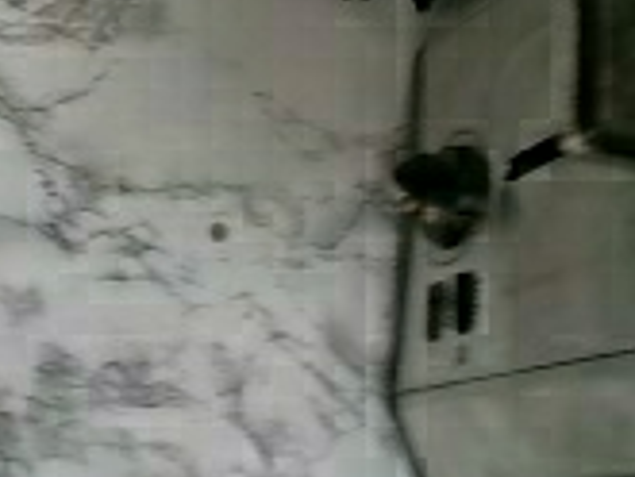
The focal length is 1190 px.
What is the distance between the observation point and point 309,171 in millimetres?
380

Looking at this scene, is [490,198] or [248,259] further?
[248,259]

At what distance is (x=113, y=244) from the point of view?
35.1cm

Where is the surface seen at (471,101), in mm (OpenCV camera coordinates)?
(43, -38, 339)

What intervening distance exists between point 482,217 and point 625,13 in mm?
94

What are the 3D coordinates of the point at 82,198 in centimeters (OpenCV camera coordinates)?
(-7.0, -1.2, 35.0)

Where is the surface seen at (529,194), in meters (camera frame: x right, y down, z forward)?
(0.052, -0.011, 0.302)

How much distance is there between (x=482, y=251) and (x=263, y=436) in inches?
3.54

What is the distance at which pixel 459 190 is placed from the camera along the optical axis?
12.72 inches

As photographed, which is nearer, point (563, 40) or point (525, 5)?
point (563, 40)

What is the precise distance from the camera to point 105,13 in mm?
365

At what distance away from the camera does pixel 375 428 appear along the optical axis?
1.214 feet

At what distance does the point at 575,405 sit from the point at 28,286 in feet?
0.512

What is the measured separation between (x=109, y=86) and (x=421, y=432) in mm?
139

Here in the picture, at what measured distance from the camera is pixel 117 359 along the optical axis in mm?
344

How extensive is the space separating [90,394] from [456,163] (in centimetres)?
12.2

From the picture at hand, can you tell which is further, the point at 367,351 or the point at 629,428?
the point at 367,351

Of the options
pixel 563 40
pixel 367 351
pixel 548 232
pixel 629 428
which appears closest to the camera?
pixel 563 40

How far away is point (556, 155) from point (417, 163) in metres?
0.049

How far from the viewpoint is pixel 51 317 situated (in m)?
0.339

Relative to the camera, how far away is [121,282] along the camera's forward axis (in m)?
0.349

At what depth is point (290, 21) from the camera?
38.9cm

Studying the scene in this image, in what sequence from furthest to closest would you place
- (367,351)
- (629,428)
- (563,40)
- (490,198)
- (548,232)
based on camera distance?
(367,351) → (490,198) → (548,232) → (629,428) → (563,40)
